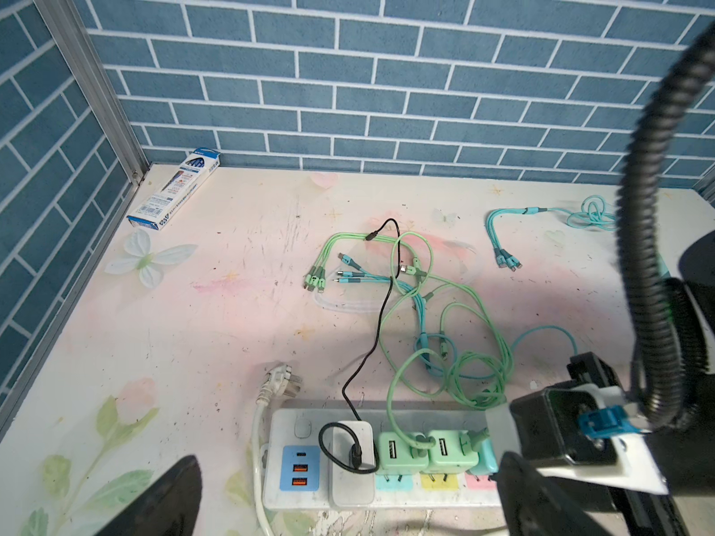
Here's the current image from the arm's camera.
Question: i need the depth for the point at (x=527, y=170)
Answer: Depth: 0.669 meters.

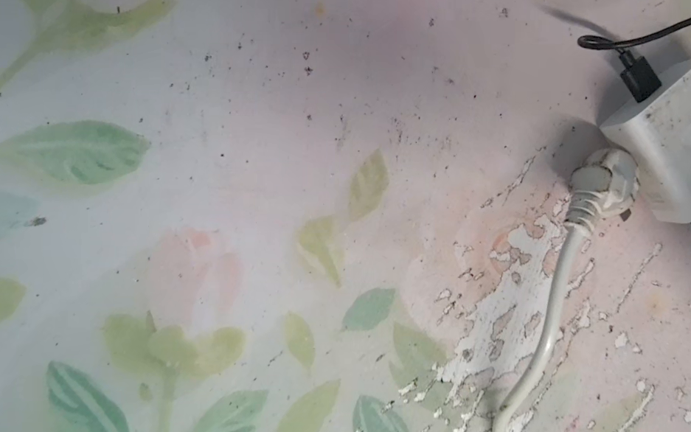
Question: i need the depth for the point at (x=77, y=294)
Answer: Depth: 0.237 meters.

